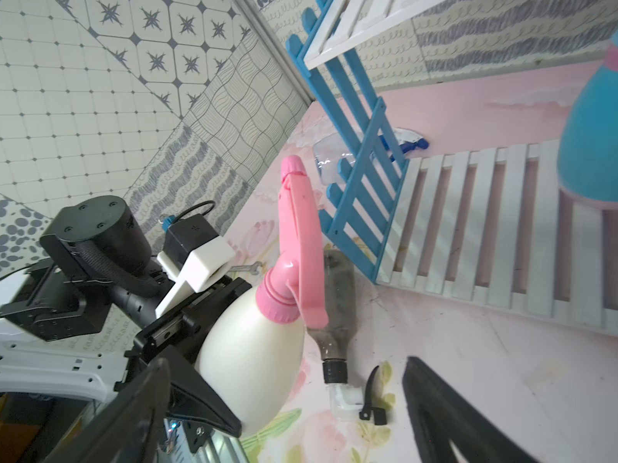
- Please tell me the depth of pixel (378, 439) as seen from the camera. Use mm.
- ~314 millimetres
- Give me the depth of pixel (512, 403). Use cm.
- ~27.4 centimetres
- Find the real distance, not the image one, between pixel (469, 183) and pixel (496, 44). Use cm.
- ~25.9 centimetres
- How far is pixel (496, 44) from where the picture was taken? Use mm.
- ~466 millimetres
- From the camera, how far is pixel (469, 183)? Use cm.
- ~38.9 centimetres
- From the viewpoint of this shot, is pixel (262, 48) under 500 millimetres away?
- no
